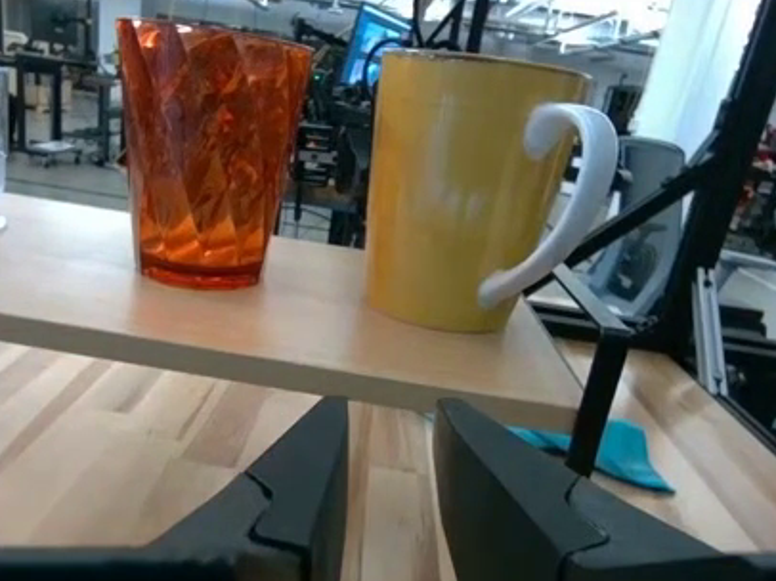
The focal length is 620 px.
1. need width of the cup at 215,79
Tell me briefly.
72 mm
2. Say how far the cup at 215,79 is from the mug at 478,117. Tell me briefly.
Looks like 110 mm.
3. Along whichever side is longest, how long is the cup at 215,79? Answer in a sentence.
My estimate is 116 mm.
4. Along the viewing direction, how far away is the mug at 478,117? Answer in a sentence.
The mug at 478,117 sits about 247 mm away.
